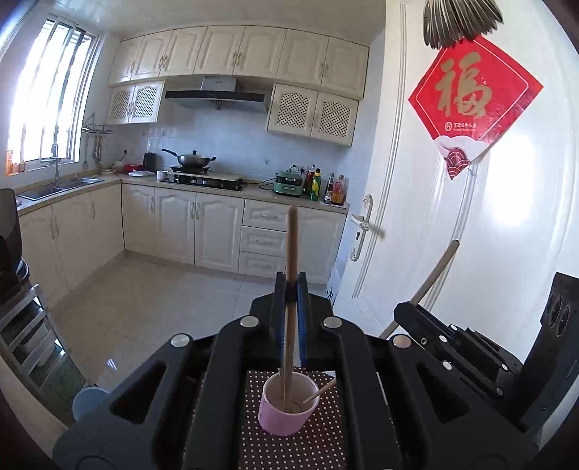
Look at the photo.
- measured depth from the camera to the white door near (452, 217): 39 centimetres
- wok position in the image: (192, 159)
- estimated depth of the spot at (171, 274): 168 centimetres
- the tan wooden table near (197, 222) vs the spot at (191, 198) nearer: no tan wooden table visible
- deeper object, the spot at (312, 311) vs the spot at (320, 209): the spot at (320, 209)
